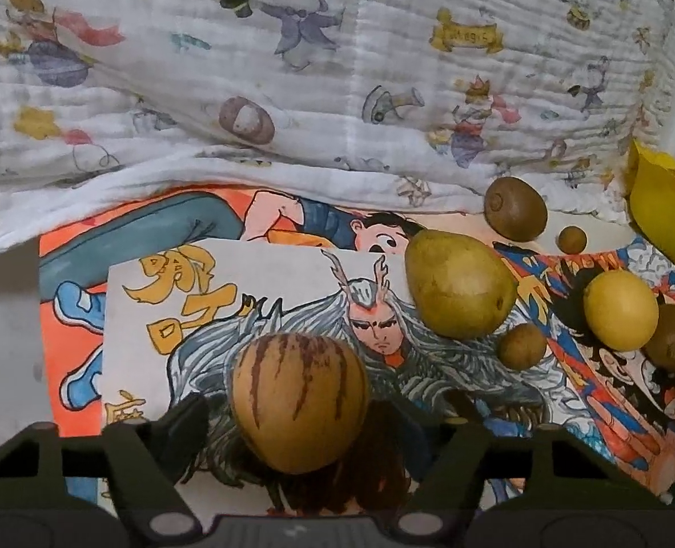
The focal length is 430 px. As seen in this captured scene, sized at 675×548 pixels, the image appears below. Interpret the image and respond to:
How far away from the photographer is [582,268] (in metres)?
0.35

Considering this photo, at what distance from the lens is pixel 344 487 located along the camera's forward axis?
0.15m

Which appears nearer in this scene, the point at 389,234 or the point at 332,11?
the point at 332,11

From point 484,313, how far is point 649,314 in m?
0.15

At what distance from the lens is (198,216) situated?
0.24 meters

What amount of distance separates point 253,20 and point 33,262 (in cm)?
23.7

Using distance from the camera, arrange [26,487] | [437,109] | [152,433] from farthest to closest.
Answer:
[437,109]
[152,433]
[26,487]

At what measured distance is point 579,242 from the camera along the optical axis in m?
0.35

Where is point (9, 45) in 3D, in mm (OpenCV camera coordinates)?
(-182, -137, 161)

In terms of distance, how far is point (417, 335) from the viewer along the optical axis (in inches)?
9.19

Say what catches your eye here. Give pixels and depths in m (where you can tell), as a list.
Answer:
- green pear [461, 288]: 0.210 m
- yellow bowl [670, 211]
- printed white blanket [293, 74]: 0.241 m
- lemon [621, 309]: 0.242 m

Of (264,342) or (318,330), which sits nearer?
(264,342)

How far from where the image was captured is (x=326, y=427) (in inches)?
5.29

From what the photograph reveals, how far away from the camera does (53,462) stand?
0.215 ft

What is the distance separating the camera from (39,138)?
0.658ft

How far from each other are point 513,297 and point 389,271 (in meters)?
0.08

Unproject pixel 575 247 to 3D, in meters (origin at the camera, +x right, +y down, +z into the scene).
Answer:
(0.226, -0.028, 0.354)

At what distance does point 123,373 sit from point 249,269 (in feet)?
0.30
